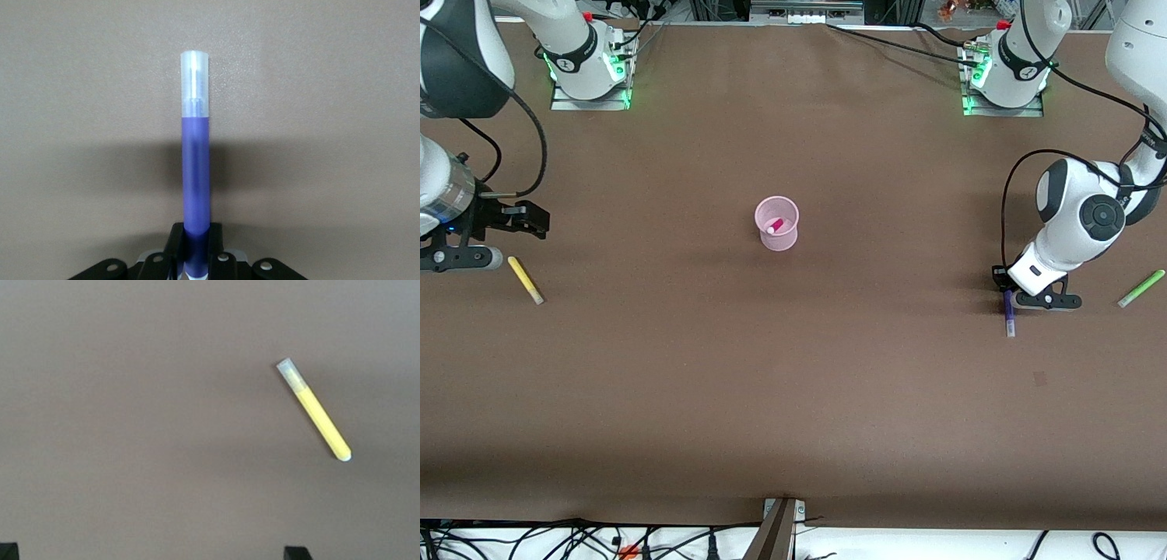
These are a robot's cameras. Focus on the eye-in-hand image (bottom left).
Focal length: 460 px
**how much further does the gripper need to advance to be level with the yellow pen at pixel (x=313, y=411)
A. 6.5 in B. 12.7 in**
B. 12.7 in

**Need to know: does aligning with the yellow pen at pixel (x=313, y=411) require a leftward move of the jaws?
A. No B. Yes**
A. No

